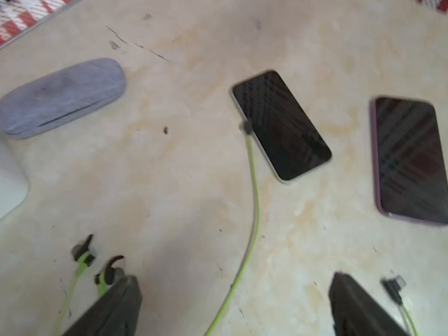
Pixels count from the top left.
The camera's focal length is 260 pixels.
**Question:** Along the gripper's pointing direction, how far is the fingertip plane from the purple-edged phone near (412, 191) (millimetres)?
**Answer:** Around 160 millimetres forward.

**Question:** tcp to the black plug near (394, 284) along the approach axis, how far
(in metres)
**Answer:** Roughly 0.095 metres.

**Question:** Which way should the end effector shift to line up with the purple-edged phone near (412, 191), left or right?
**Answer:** Right.

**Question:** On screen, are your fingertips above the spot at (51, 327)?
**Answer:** Yes.

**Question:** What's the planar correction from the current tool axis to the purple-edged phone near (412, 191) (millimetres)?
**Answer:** Move 190 millimetres to the right and 80 millimetres down.

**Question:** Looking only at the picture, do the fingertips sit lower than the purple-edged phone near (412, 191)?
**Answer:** Yes.

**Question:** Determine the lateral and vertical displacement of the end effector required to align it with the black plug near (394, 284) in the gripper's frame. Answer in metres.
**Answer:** In the end effector's frame, pointing the fingers straight at the black plug near (394, 284) calls for a shift of 0.149 metres to the right and 0.130 metres down.

